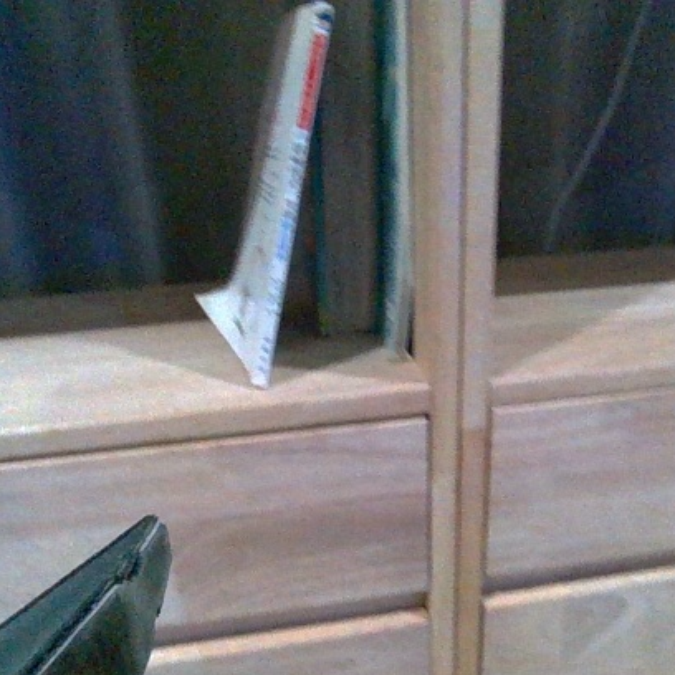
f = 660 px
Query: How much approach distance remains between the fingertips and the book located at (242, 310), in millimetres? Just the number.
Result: 325
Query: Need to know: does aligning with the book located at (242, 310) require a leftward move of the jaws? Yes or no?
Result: Yes.
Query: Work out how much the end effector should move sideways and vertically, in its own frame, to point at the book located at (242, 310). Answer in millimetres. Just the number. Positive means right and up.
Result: [-90, -91]
